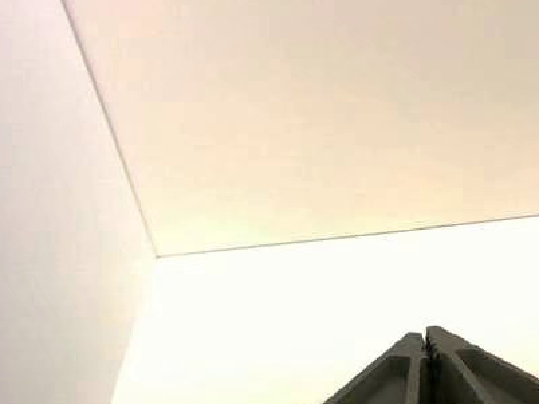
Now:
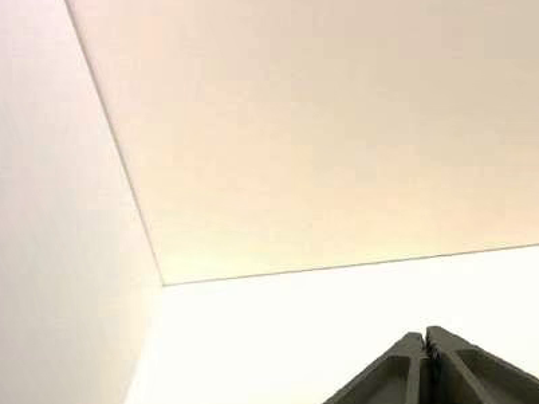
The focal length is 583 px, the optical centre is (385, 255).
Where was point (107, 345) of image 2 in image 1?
[100, 320]
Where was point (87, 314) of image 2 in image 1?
[78, 289]
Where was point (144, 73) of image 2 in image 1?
[131, 39]
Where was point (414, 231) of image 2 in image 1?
[413, 203]
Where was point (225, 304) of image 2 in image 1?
[221, 277]
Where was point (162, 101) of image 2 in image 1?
[151, 68]
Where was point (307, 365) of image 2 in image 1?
[304, 340]
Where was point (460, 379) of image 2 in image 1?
on the gripper
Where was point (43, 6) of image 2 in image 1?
out of view
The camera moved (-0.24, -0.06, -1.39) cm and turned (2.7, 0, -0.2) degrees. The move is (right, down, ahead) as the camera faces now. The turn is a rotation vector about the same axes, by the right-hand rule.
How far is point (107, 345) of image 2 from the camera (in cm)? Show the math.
Match in image 1: (100, 320)
Lens distortion: small
Without the rotation = (100, 320) rotated by (-2.7, 0, 0.2) degrees = (98, 347)
Parallax in x = 98 - 107 = -9 px, too small to triangulate
Depth by eye ~ 58.2 cm
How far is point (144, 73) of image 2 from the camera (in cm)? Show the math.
Match in image 1: (131, 39)
Lens distortion: small
Without the rotation = (131, 39) rotated by (-2.7, 0, 0.2) degrees = (136, 69)
Parallax in x = 136 - 144 = -8 px, too small to triangulate
Depth by eye ~ 59.3 cm
